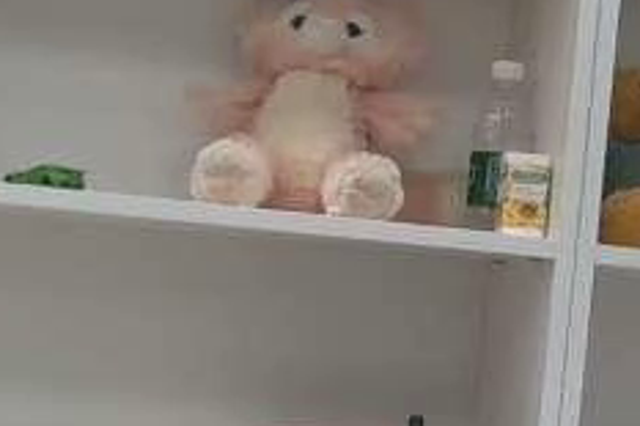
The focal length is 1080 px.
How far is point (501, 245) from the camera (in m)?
0.979
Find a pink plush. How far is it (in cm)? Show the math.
Location: (322, 114)
Edge pixels: (247, 80), (433, 119)
Apparent size = √((433 − 247)² + (119 − 80)²) = 190 px
Physical size ≈ 19.2 cm
Distance from the camera = focal length × physical size ÷ apparent size = 1080 × 19.2 ÷ 190 = 109.1 cm
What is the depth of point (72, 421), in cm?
115.9
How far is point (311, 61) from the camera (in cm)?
107.0
